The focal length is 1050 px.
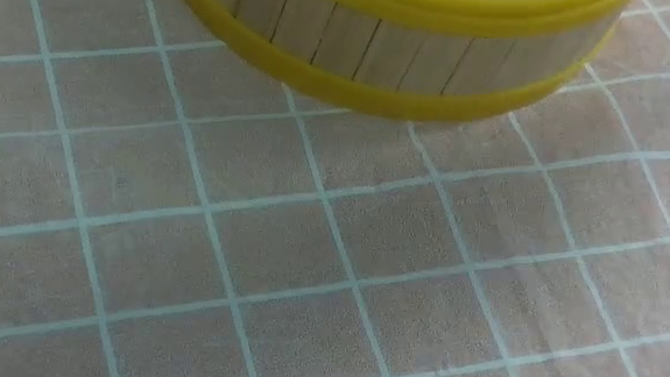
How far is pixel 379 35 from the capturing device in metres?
0.399

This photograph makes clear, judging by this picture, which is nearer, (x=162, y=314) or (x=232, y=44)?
(x=162, y=314)

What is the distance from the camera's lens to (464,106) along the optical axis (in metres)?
0.445

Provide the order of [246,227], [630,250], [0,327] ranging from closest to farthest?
[0,327]
[246,227]
[630,250]

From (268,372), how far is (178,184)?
8.2 centimetres

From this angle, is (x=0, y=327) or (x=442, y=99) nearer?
(x=0, y=327)

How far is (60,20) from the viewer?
0.424 metres

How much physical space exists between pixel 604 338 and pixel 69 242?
0.209 meters

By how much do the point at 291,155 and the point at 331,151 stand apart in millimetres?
17

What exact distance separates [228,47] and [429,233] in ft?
0.375

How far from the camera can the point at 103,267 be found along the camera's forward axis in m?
0.368

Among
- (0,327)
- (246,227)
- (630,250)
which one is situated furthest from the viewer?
(630,250)

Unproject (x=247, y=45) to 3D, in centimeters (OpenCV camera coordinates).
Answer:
(-3.6, -5.9, 43.5)

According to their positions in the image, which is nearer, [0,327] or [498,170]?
[0,327]

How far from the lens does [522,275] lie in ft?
1.406

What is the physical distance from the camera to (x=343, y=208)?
0.418 metres

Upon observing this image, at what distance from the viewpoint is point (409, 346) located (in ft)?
1.287

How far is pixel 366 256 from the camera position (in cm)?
40.9

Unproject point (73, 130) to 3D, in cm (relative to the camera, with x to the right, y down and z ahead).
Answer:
(-10.0, -2.3, 39.6)

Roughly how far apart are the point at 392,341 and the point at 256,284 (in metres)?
0.054

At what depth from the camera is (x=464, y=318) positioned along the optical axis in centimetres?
40.8

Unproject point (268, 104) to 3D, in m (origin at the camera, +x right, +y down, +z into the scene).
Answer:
(-0.027, -0.035, 0.434)

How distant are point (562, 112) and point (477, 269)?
0.334ft
